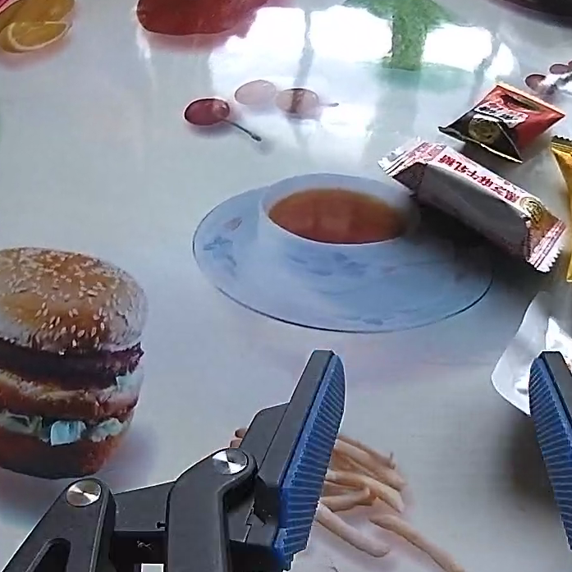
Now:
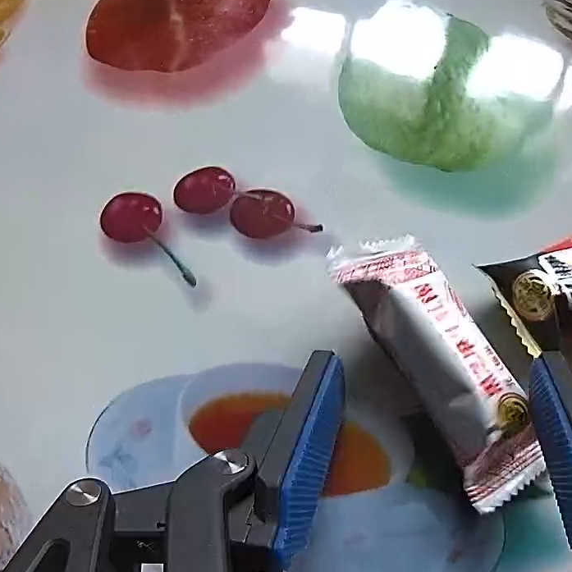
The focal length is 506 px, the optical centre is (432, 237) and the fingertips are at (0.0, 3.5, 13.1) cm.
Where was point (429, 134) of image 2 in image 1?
[396, 52]
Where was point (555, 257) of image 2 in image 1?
[486, 105]
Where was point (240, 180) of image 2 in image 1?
[279, 85]
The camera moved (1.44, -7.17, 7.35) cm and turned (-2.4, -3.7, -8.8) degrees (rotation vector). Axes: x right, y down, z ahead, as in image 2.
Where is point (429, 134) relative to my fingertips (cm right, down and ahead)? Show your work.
Match in image 1: (396, 52)
Lens distortion: too large to triangulate
Depth ≈ 17.5 cm
Right of the camera = (x − centre x) × depth ÷ focal length = (429 − 432) × 17.5 ÷ 506 = -0.1 cm
Down from the camera = (y − centre y) × depth ÷ focal length = (134 − 237) × 17.5 ÷ 506 = -3.6 cm
Offset = (right, down, depth) − fingertips = (-0.1, -3.6, 17.5) − (0.0, 3.5, 13.1) = (-0.1, -7.1, 4.4) cm
Would the fingertips close on that exact spot? no
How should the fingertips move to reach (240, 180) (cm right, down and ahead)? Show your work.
Match in image 1: (279, 85)
Lens distortion: too large to triangulate
Depth ≈ 14.8 cm
Right of the camera ≈ -5.9 cm
Down from the camera ≈ -1.8 cm
Offset = (right, down, depth) − fingertips = (-5.9, -1.8, 14.8) − (0.0, 3.5, 13.1) = (-5.9, -5.3, 1.7) cm
Would the fingertips close on that exact spot? no
